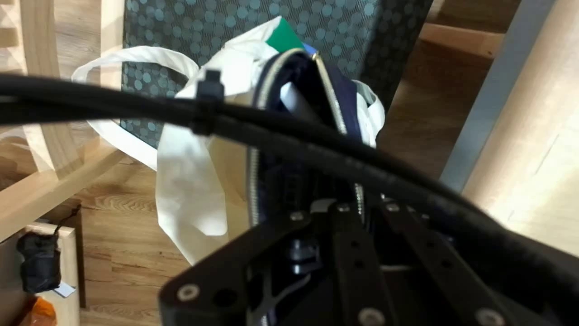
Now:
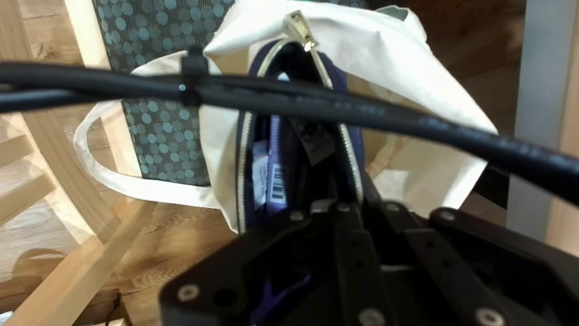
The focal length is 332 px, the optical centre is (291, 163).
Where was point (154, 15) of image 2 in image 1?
[174, 3]
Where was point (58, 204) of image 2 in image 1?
[31, 134]
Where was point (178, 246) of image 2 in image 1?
[145, 185]
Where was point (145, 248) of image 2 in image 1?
[117, 176]
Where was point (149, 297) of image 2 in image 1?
[105, 218]
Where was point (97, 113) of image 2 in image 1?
[99, 62]
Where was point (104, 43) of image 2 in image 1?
[124, 7]
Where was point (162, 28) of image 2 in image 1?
[176, 17]
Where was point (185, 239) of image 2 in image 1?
[154, 182]
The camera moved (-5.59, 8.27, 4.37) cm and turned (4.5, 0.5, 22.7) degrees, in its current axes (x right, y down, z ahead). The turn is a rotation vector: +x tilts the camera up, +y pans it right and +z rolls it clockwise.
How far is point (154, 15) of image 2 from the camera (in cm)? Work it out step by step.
In image 1: (174, 3)
Lens distortion: small
Corrected for the turn = (174, 3) rotated by (-4.5, -0.5, -22.7) degrees = (128, 89)
Disparity in y = 89 - 15 = 74 px
Pixels from centre = 89 - 163 = -74 px
Depth = (focal length * move down - pixels from centre * move ahead) / disparity = (332 * 8.27 - (-74) * 4.37) / 74 = (2745.64 - (-323.38)) / 74 = 3069.02 / 74 = 41.5 cm
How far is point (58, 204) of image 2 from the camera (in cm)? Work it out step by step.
In image 1: (31, 134)
Lens distortion: small
Corrected for the turn = (31, 134) rotated by (-4.5, -0.5, -22.7) degrees = (38, 264)
Disparity in y = 264 - 204 = 60 px
Pixels from centre = 264 - 163 = 101 px
Depth = (focal length * move down - pixels from centre * move ahead) / disparity = (332 * 8.27 - 101 * 4.37) / 60 = (2745.64 - 441.37) / 60 = 2304.27 / 60 = 38.4 cm
